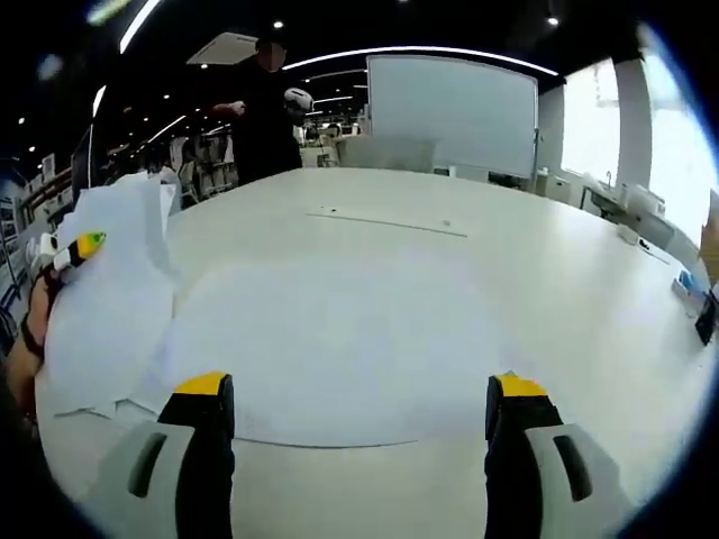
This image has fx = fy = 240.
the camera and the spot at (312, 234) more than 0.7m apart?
no
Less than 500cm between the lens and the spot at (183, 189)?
yes
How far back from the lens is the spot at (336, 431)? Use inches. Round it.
4in
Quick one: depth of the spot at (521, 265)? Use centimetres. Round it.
26cm
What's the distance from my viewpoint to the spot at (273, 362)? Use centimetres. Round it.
15cm
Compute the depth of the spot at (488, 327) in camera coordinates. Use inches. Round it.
7in
